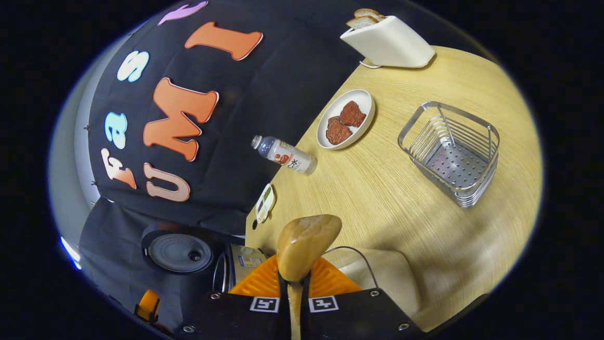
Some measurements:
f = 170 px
Say the depth of the spoon bowl at 306,242. Answer in millimeters. Number only.
85
Relative to the camera, is the point at 232,228 nearer than the point at 263,267? Yes or no?
no
What's the 3D distance the spoon bowl at 306,242 to the point at 191,145? Answer in millimeters. Number only.
725
how far away is the point at 280,282 from the camera in this shot
Answer in millimeters. Number only.
83
Okay, how far behind the point at 346,187 does the point at 191,145 sit? Answer in millimeters. Number only.
267
Give the depth of the point at 324,129 relative to the camera. Answer in millimeters. Number only.
481
what depth is the point at 164,260 at
Answer in millimeters. Number only.
278
